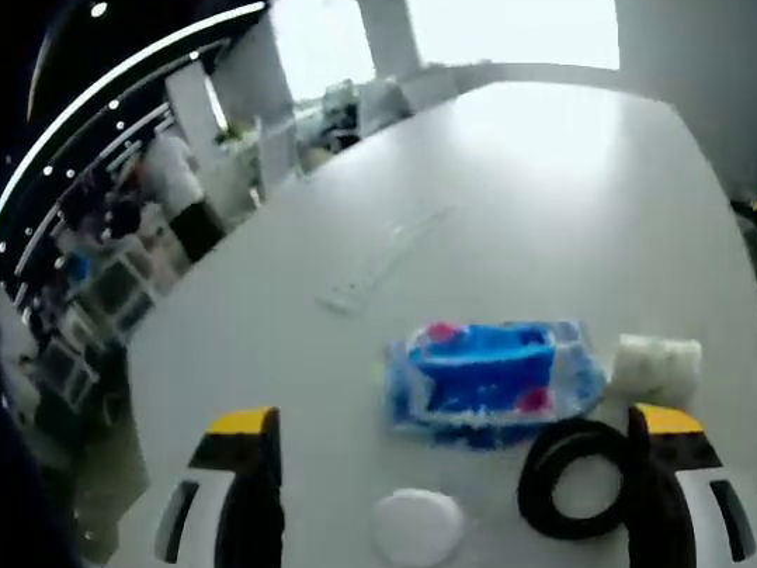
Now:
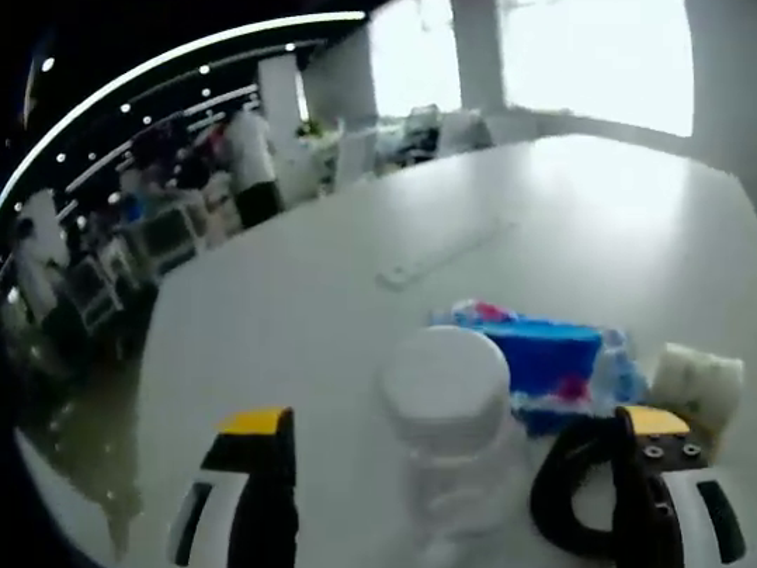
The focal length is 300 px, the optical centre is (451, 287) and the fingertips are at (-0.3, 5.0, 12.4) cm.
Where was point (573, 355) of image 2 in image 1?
[530, 369]
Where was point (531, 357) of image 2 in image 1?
[491, 378]
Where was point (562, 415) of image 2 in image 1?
[529, 425]
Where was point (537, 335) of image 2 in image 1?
[491, 359]
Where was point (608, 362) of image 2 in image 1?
[565, 359]
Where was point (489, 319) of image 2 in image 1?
[443, 342]
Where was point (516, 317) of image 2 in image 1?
[468, 330]
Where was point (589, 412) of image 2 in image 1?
[552, 418]
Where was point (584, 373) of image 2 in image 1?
[543, 382]
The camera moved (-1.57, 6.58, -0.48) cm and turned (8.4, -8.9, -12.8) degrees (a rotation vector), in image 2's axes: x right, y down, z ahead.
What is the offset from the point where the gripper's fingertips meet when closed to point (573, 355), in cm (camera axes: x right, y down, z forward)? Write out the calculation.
In image 1: (530, 369)
Lens distortion: small
Without the rotation = (530, 369) rotated by (-8.4, 8.9, 12.8) degrees = (560, 447)
Parallax in y = 447 - 355 = 92 px
Pixels from centre = 447 - 287 = 160 px
Depth = (focal length · move down - pixels from centre · move ahead) / parallax = (300 · 6.58 - 160 · (-0.48)) / 92 = (1974 - (-76.8)) / 92 = 2050.8 / 92 = 22.3 cm
Right of the camera ≈ 9.9 cm
Down from the camera ≈ 5.4 cm
Offset = (right, down, depth) - fingertips = (9.9, 5.4, 22.3) - (-0.3, 5.0, 12.4) = (10.2, 0.4, 9.9) cm
Would closing now pinch that exact spot? no
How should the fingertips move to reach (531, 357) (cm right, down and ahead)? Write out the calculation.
In image 1: (491, 378)
Lens distortion: small
Without the rotation = (491, 378) rotated by (-8.4, 8.9, 12.8) degrees = (515, 445)
Parallax in y = 445 - 357 = 88 px
Pixels from centre = 445 - 287 = 158 px
Depth = (focal length · move down - pixels from centre · move ahead) / parallax = (300 · 6.58 - 158 · (-0.48)) / 88 = (1974 - (-75.84)) / 88 = 2049.84 / 88 = 23.3 cm
Right of the camera ≈ 6.5 cm
Down from the camera ≈ 5.7 cm
Offset = (right, down, depth) - fingertips = (6.5, 5.7, 23.3) - (-0.3, 5.0, 12.4) = (6.8, 0.7, 10.9) cm
Would closing now pinch that exact spot? no
